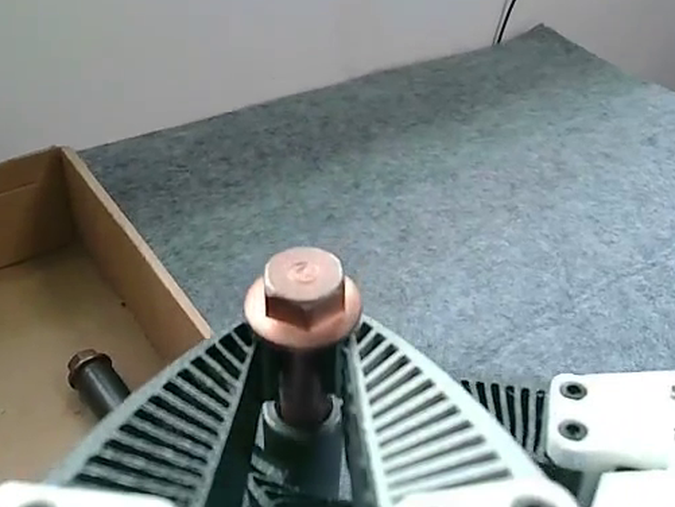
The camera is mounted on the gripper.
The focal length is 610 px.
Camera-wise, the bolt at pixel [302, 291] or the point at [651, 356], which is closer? the bolt at pixel [302, 291]
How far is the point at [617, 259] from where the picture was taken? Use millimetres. 396 mm
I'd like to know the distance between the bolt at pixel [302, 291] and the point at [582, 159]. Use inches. 17.1 in
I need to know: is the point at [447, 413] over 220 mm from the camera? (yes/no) no
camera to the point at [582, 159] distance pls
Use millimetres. 485 mm
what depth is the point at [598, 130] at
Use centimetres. 52.4 cm
